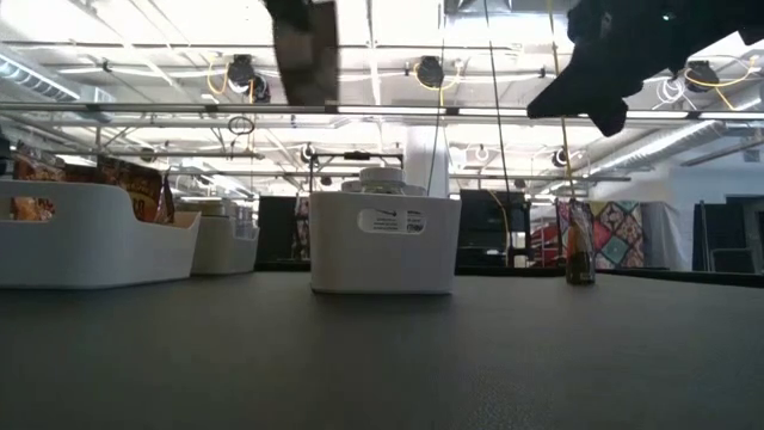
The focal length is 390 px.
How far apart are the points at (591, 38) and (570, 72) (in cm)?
6.7
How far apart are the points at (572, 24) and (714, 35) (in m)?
0.126
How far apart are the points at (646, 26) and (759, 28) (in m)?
0.142
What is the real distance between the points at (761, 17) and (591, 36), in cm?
13.4
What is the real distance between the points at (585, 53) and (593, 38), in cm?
6.5
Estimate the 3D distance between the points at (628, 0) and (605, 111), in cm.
12.0
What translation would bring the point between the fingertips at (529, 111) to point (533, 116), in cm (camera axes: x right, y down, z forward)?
0.3, 0.6, -0.2
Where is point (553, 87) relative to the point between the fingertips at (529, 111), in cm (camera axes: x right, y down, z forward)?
1.8, -2.0, -1.6
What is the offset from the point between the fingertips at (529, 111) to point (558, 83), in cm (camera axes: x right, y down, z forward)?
2.2, -2.4, -1.8
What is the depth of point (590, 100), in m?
0.394
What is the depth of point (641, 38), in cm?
31.7
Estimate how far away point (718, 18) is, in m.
0.344
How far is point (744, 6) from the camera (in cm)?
34.0
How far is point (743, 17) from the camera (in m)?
0.345
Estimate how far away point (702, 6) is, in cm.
34.4
